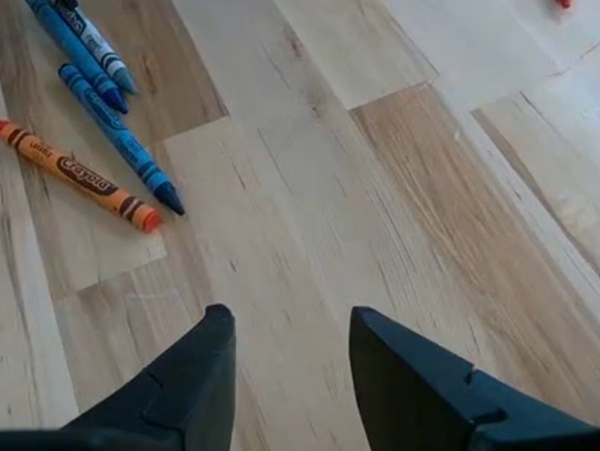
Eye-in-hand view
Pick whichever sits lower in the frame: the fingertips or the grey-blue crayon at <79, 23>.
In the frame, the fingertips appear lower than the grey-blue crayon at <79, 23>.

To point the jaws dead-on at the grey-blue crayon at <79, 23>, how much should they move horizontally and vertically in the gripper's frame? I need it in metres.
In gripper coordinates, pointing the fingers straight at the grey-blue crayon at <79, 23> calls for a shift of 0.090 metres left and 0.070 metres up.

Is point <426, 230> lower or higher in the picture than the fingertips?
Point <426, 230> is higher in the picture.

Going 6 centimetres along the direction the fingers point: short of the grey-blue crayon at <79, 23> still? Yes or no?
yes

